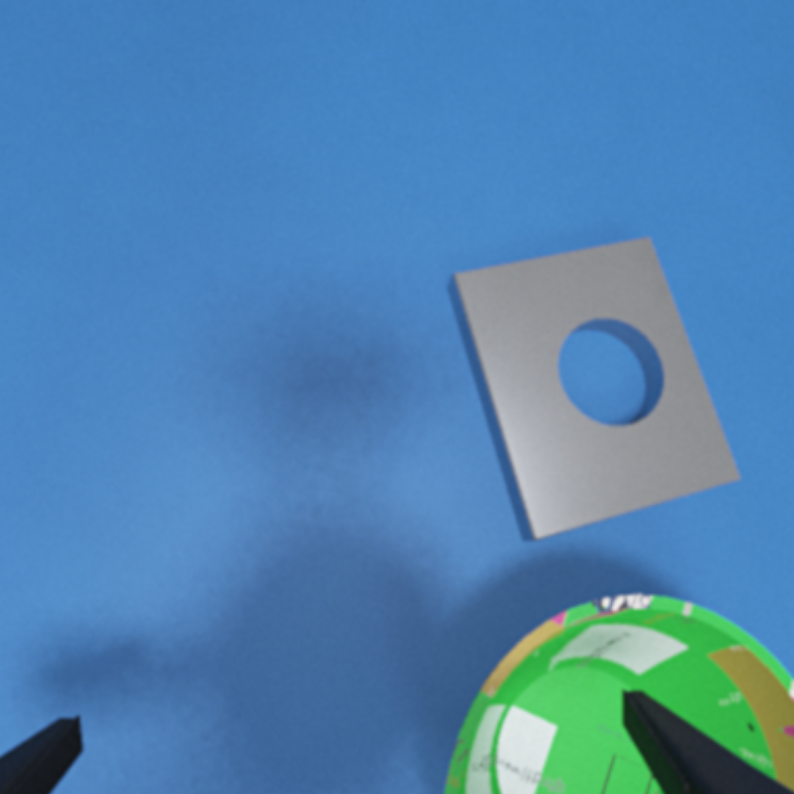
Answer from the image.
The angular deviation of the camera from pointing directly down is 16 degrees.
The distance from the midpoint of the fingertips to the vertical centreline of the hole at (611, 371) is 110 millimeters.
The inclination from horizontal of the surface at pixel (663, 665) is 58 degrees.
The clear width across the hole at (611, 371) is 33 millimeters.
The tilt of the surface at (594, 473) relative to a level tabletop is 0 degrees.
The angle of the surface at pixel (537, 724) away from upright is 90 degrees.
